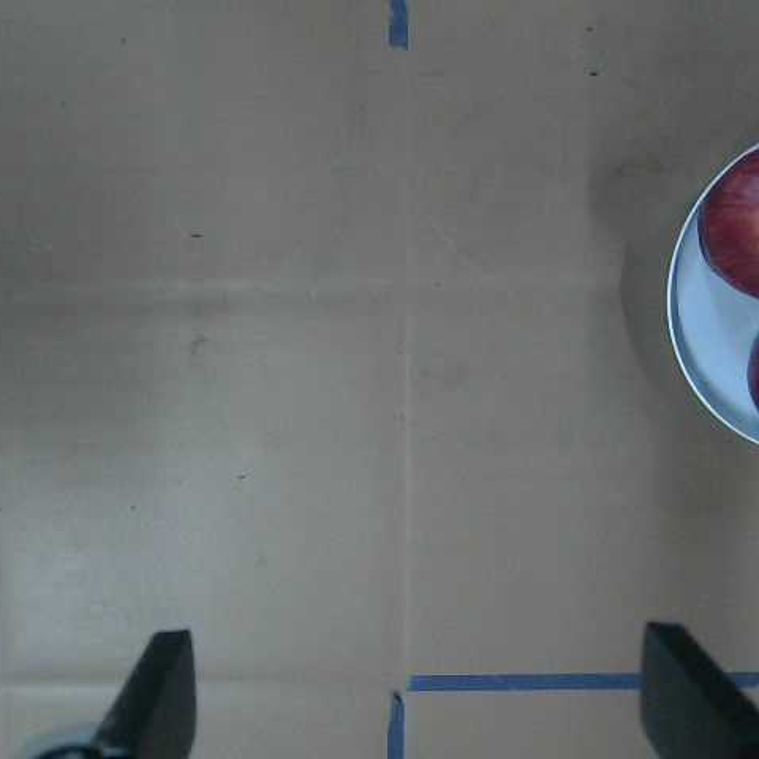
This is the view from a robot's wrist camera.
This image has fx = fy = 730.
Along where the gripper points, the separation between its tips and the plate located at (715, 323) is 0.263 m.
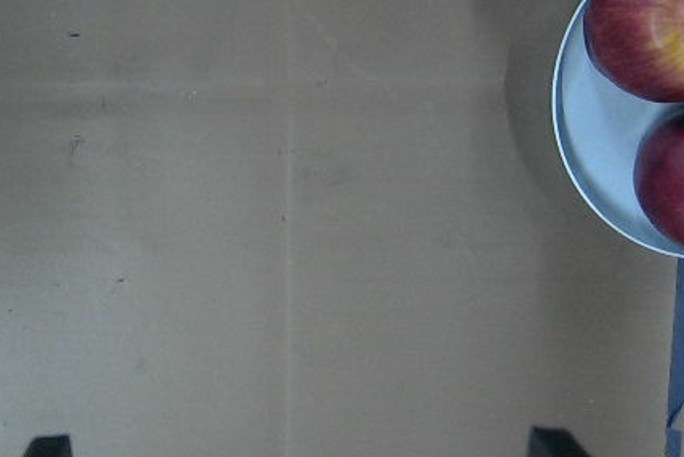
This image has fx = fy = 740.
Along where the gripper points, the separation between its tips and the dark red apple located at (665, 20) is 0.203 m.
